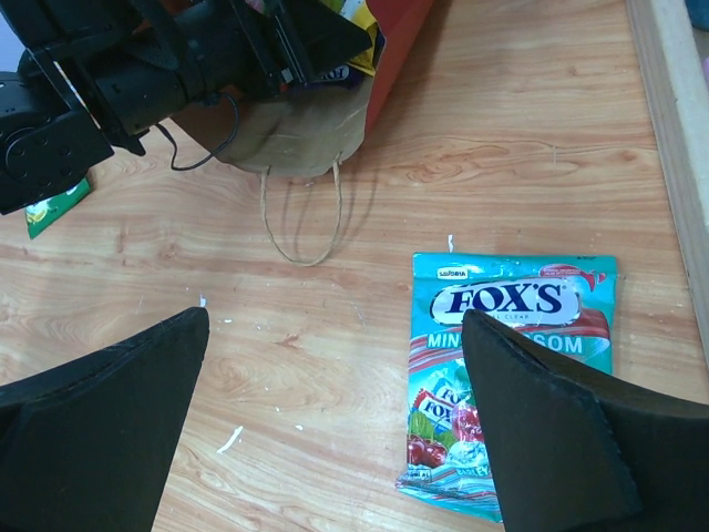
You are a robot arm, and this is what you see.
What's the camera's distance to the spot at (291,22) (centimetres)? About 30.0 centimetres.
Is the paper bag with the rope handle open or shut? The paper bag is open, with some colourful packets visible inside it.
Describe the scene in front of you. You are looking down at a wood-look surface with a Fox's candy packet lying near your right gripper finger. At the top, a black robotic arm reaches to an open paper bag holding colourful packets, and part of a green packet shows at the left. A pale wooden edge runs down the right side, and a few small white scraps are scattered on the surface.
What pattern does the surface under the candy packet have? It has a light brown wood-grain pattern.
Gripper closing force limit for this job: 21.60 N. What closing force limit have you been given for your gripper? The gripper closing force limit is 21.60 N.
quick check: the teal-white packet at (445,382) or the spot at (102,289) closer to cam? The teal-white packet at (445,382).
